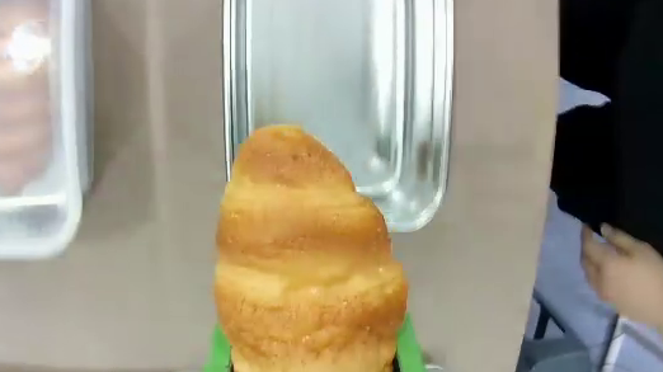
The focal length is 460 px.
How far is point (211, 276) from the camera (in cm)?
31.6
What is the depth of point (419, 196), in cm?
27.8
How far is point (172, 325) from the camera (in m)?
0.321
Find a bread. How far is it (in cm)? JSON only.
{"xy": [309, 278], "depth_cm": 10.2}
